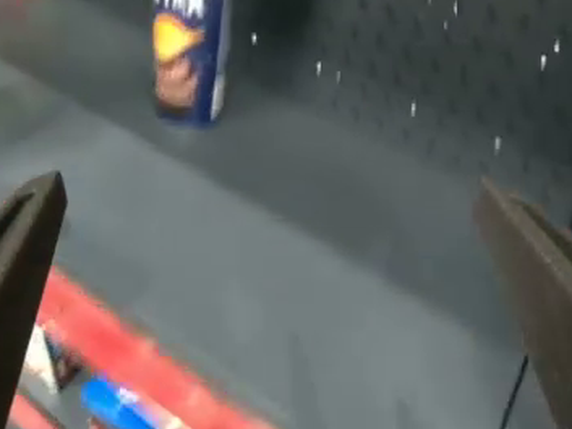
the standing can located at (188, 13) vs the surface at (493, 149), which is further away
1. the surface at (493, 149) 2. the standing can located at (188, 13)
1
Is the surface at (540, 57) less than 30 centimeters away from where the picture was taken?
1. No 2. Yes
1
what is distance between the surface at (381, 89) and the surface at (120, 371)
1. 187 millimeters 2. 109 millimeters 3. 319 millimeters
3
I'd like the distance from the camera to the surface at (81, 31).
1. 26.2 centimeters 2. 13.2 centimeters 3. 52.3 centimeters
3
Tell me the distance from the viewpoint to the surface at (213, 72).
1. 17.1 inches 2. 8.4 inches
1
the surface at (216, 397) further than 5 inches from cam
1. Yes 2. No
1
